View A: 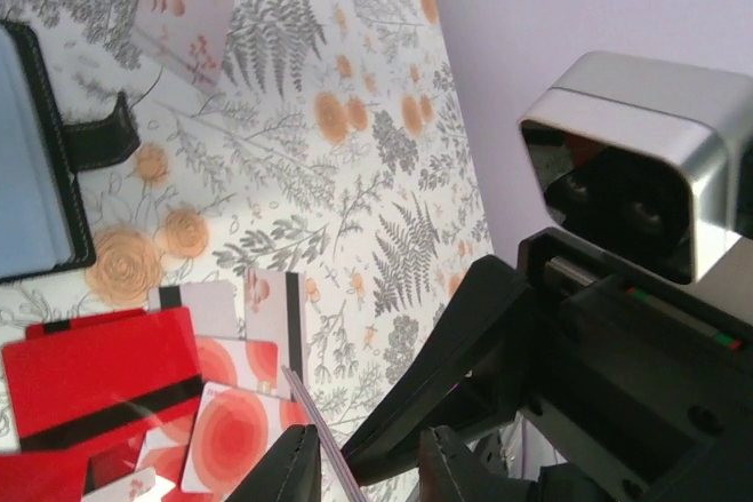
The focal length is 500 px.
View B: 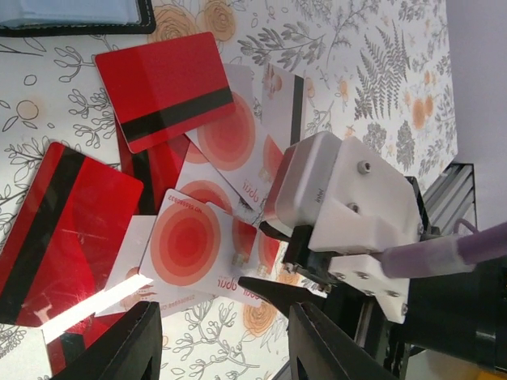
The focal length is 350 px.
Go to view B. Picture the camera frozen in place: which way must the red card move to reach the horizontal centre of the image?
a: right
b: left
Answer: a
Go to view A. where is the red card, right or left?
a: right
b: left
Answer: b
